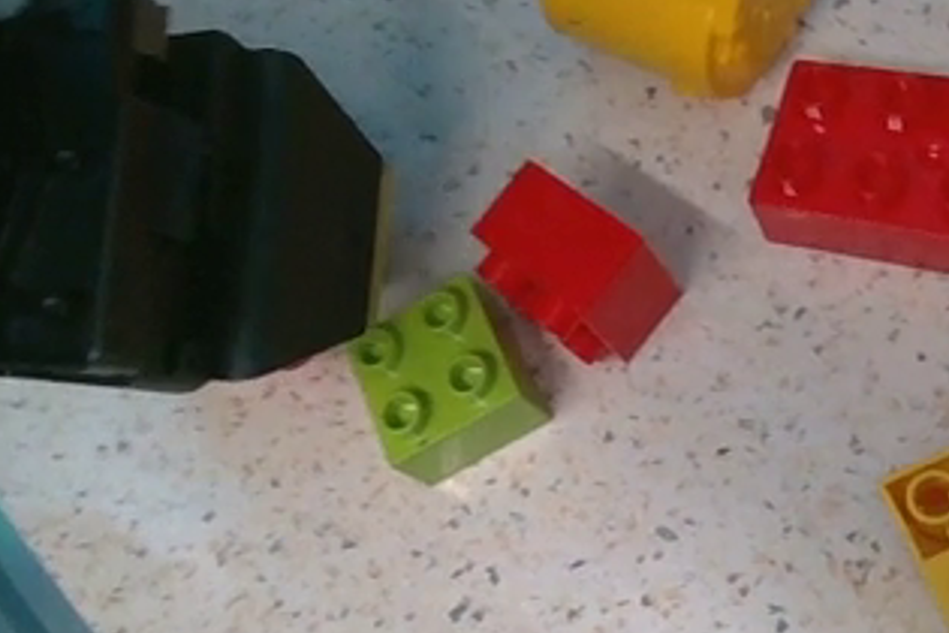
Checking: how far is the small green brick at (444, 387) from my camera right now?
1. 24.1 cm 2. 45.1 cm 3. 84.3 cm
1.
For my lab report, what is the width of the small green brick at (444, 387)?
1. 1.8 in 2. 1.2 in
2.
